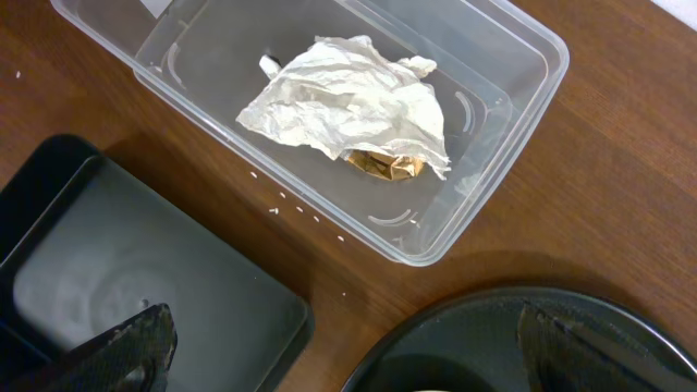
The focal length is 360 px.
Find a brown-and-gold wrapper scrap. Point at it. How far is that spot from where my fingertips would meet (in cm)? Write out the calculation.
Where the fingertips would meet: at (346, 322), depth ≈ 9.5 cm
Brown-and-gold wrapper scrap: at (388, 164), depth ≈ 29.9 cm
Ahead = object depth - fingertip depth = 29.9 - 9.5 = 20.4 cm
Right of the fingertips ≈ 3.3 cm
Down from the fingertips ≈ -6.1 cm
Straight-line distance = √(ahead² + right² + down²) = √(20.4² + 3.3² + (-6.1)²) = 21.5 cm
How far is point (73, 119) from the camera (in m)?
0.336
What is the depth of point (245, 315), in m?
0.313
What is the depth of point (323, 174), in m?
0.328
